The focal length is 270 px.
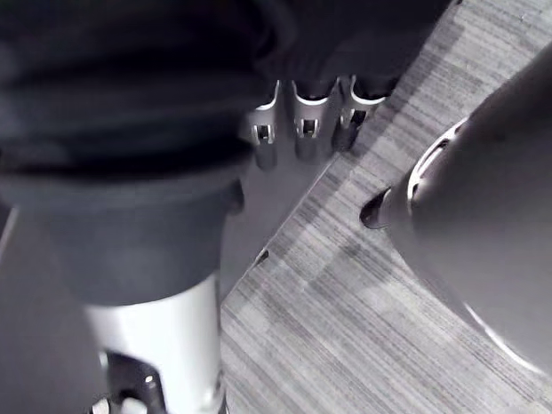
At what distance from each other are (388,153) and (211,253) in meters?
0.602

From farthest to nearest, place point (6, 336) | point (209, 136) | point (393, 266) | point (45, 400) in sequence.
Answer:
point (393, 266), point (45, 400), point (6, 336), point (209, 136)

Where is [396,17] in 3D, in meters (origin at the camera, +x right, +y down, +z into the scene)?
(0.028, -0.045, 0.066)

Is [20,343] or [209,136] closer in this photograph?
[209,136]

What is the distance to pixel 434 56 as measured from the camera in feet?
1.846

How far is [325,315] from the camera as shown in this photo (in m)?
0.647

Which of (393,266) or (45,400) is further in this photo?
(393,266)

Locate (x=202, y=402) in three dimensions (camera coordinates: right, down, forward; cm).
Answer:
(-2.5, 6.6, 8.7)

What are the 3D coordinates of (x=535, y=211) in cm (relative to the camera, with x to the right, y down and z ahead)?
(9.9, 0.2, 10.4)

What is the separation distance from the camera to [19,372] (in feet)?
0.362

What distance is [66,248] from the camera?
6.1cm

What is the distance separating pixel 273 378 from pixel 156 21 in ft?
2.629

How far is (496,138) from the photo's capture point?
0.122 metres

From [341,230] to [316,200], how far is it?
0.092 meters

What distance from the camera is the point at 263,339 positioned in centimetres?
69.6

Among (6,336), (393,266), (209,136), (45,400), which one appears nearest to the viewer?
(209,136)

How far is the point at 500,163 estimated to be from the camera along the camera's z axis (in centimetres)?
11.9

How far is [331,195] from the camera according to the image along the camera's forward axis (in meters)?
0.638

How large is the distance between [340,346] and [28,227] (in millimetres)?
683

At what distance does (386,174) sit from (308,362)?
19.34 inches

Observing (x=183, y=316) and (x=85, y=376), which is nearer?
(x=183, y=316)

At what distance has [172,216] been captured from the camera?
0.060 metres

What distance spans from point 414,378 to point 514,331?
59.3cm
